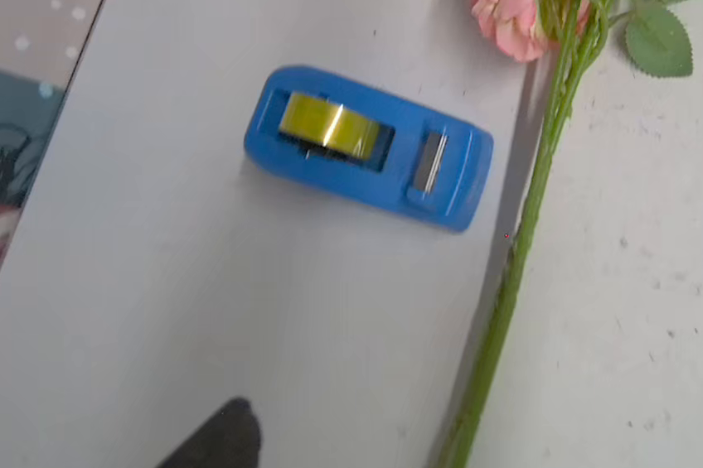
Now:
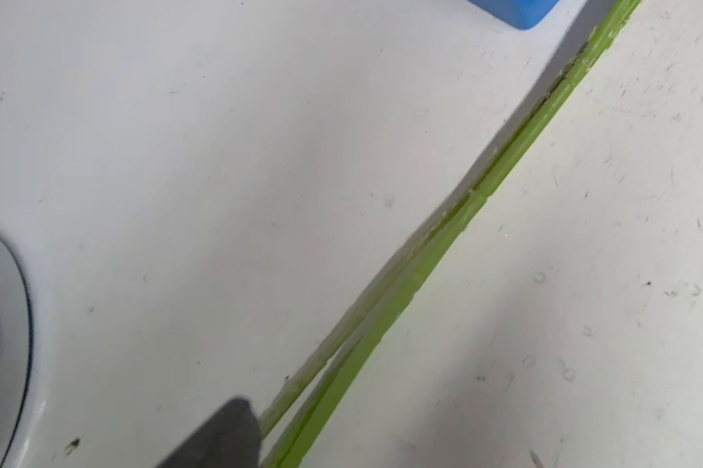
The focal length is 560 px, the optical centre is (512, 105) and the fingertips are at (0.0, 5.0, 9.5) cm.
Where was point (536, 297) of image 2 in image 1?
out of view
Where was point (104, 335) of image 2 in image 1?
out of view
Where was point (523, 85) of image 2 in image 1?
[476, 282]
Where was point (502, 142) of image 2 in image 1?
[478, 343]
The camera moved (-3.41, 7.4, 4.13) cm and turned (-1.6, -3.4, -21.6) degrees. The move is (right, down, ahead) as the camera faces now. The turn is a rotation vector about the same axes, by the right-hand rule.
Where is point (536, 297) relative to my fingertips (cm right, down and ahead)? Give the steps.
Match in image 1: out of view, so can't triangulate
Depth by eye ≈ 20.7 cm
Right of the camera ≈ 0.9 cm
Down from the camera ≈ 6.7 cm
From the fingertips = (right, down, depth) - fingertips = (0.9, 6.7, 20.7) - (0.0, 5.0, 9.5) = (0.9, 1.7, 11.2) cm
Between the fingers? no
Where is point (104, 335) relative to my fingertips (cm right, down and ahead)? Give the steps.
Match in image 1: out of view, so can't triangulate
Depth by eye ≈ 24.2 cm
Right of the camera ≈ -17.7 cm
Down from the camera ≈ 9.3 cm
From the fingertips = (right, down, depth) - fingertips = (-17.7, 9.3, 24.2) - (0.0, 5.0, 9.5) = (-17.7, 4.3, 14.7) cm
Between the fingers? no
